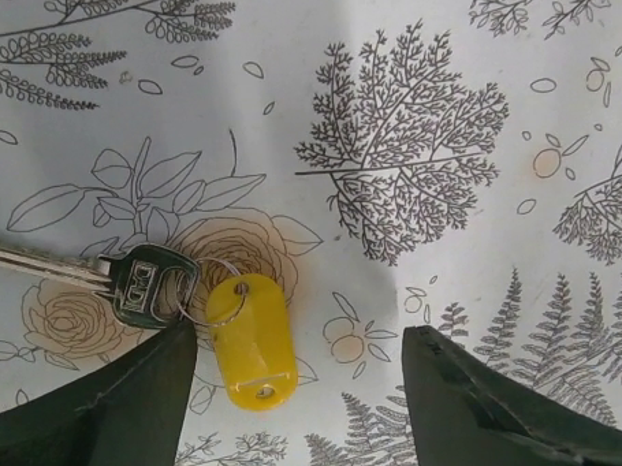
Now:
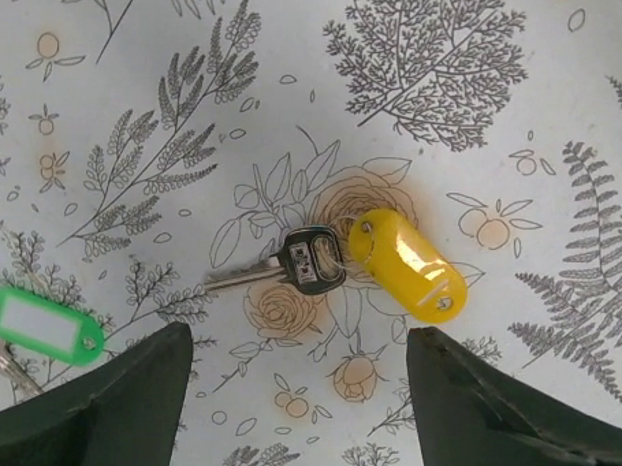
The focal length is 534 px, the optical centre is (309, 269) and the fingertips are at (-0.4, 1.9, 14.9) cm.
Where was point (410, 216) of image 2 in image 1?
[286, 294]
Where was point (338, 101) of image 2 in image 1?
[292, 134]
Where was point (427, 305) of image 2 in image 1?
[249, 388]
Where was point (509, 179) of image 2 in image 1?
[392, 308]
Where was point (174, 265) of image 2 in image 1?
out of view
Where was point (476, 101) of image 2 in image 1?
[413, 222]
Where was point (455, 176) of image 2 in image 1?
[351, 280]
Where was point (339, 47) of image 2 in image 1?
[332, 78]
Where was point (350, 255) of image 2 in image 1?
[203, 305]
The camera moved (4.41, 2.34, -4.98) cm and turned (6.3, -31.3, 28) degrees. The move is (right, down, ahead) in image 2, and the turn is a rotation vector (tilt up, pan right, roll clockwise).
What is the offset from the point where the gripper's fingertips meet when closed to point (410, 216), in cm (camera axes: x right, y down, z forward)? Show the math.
In image 1: (286, 294)
Lens distortion: small
With the camera's turn undone = (286, 294) rotated by (-6.3, 31.3, -28) degrees = (626, 290)
Parallax in x = 626 - 410 = 216 px
Pixels from centre = 626 - 309 = 317 px
Depth = (focal length × move right - pixels from centre × move ahead) / parallax = (534 × 4.41 - 317 × (-4.98)) / 216 = (2354.94 - (-1578.66)) / 216 = 3933.6 / 216 = 18.2 cm
Right of the camera = (x - centre x) × depth / focal length = (410 - 309) × 18.2 / 534 = 3.4 cm
Down from the camera = (y - centre y) × depth / focal length = (216 - 269) × 18.2 / 534 = -1.8 cm
Offset = (right, down, depth) - fingertips = (3.4, -1.8, 18.2) - (-0.4, 1.9, 14.9) = (3.8, -3.7, 3.3) cm
Between the fingers? no
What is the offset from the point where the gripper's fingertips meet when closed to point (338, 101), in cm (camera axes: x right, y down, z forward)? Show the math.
In image 1: (292, 134)
Lens distortion: small
With the camera's turn undone = (292, 134) rotated by (-6.3, 31.3, -28) degrees = (537, 133)
Parallax in x = 537 - 338 = 199 px
Pixels from centre = 537 - 309 = 228 px
Depth = (focal length × move right - pixels from centre × move ahead) / parallax = (534 × 4.41 - 228 × (-4.98)) / 199 = (2354.94 - (-1135.44)) / 199 = 3490.38 / 199 = 17.5 cm
Right of the camera = (x - centre x) × depth / focal length = (338 - 309) × 17.5 / 534 = 1.0 cm
Down from the camera = (y - centre y) × depth / focal length = (101 - 269) × 17.5 / 534 = -5.5 cm
Offset = (right, down, depth) - fingertips = (1.0, -5.5, 17.5) - (-0.4, 1.9, 14.9) = (1.4, -7.4, 2.6) cm
Between the fingers? no
